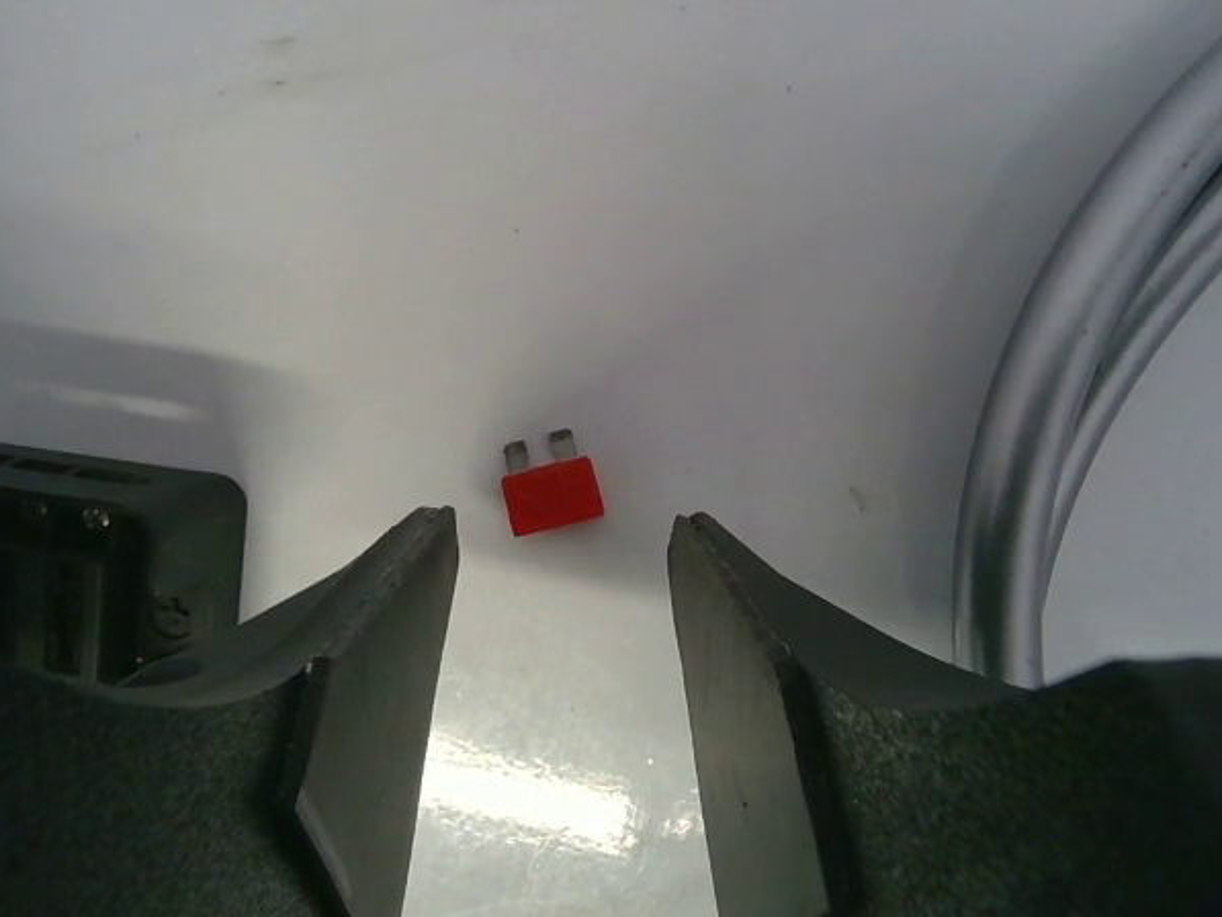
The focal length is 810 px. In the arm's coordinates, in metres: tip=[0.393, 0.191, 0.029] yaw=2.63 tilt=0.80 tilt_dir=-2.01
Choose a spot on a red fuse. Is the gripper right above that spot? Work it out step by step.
Red fuse: pixel (555, 496)
Spot straight below the gripper: (553, 516)
Gap right in the picture: about 0.000 m
Gap up in the picture: about 0.004 m
Picture right, in the arm's axes = (cos(yaw), sin(yaw)) = (cos(2.63), sin(2.63)) = (-0.872, 0.490)
Picture up, in the arm's axes = (-sin(yaw), cos(yaw)) = (-0.490, -0.872)
Move = gap right * picture right + gap up * picture up = 0.000 * (-0.872, 0.490) + 0.004 * (-0.490, -0.872) = (-0.002, -0.003) m
Goal = tip + move = (0.393, 0.191) + (-0.002, -0.003) = (0.391, 0.188) m
Length of the move = sqrt((-0.002)^2 + (-0.003)^2) = 0.004 m
Lined up (within 0.02 m)? 0.004 < 0.02, so yes
